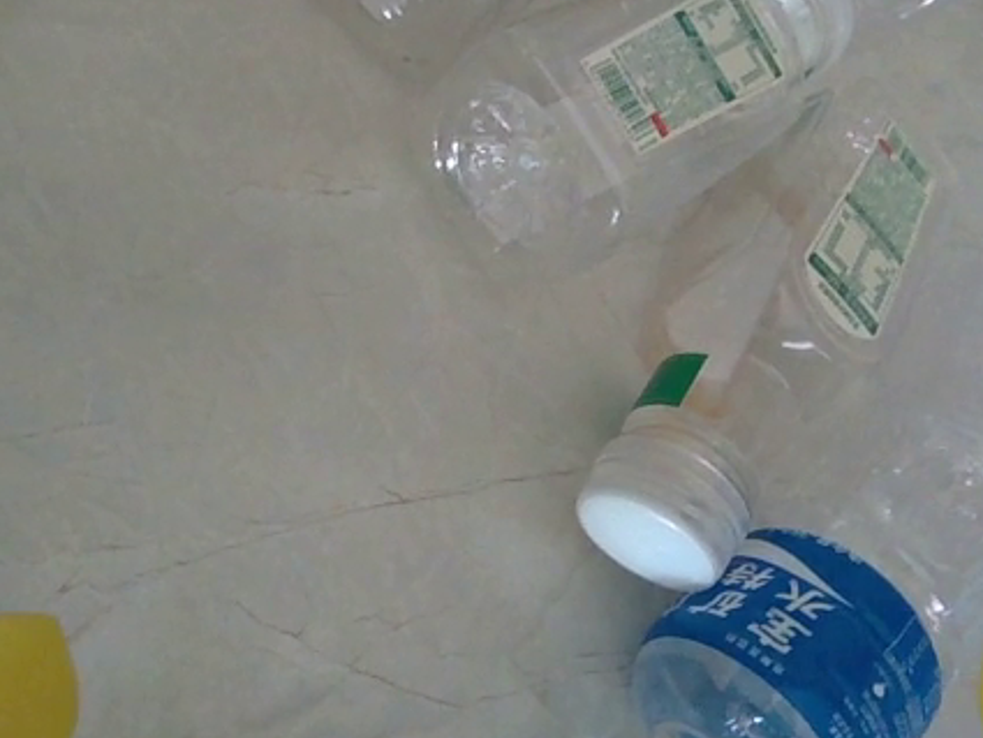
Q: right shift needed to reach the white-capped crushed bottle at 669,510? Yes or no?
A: Yes
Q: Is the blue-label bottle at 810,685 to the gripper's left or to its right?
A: Right for the blue-label bottle at 810,685.
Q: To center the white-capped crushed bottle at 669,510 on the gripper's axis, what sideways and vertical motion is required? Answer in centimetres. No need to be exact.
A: You'd move 3 centimetres to the right and 6 centimetres down.
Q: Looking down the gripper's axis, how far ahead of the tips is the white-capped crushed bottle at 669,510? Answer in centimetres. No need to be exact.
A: It's 10 centimetres.
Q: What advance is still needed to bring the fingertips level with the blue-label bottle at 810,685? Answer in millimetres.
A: Still 73 millimetres.
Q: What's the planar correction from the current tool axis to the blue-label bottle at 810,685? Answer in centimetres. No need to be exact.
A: In the gripper frame, pointing the fingers straight at the blue-label bottle at 810,685 calls for a shift of 6 centimetres to the right and 9 centimetres down.
